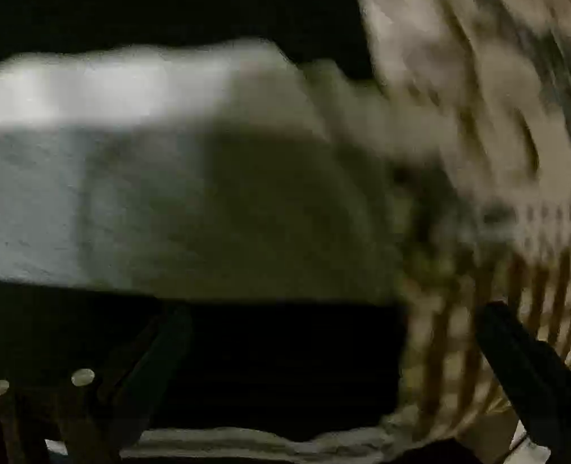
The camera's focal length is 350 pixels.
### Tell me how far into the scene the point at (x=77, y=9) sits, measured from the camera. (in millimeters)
108

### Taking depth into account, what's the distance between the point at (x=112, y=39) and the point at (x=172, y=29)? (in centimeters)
2.7

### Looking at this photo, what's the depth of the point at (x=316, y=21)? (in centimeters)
12.7

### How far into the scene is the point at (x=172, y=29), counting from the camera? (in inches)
4.6

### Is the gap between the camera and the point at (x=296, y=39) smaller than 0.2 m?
yep

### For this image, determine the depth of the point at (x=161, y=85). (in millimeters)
121

